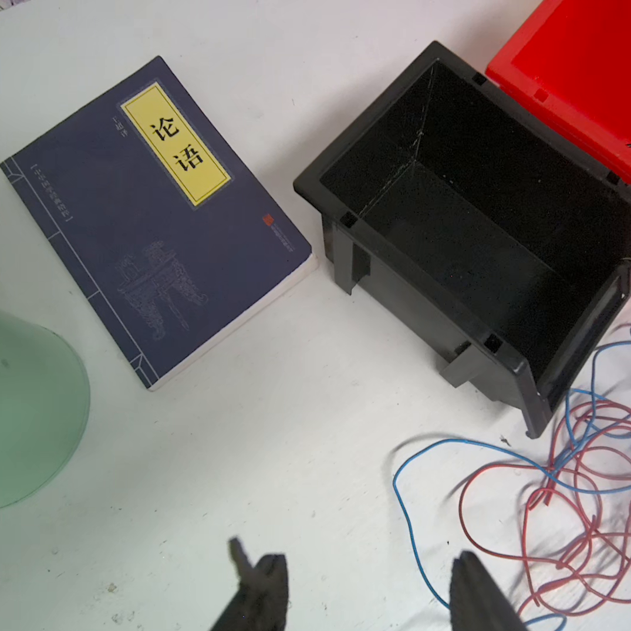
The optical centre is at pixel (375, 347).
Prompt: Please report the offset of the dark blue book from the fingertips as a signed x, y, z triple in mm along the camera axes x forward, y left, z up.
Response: 159, 123, 110

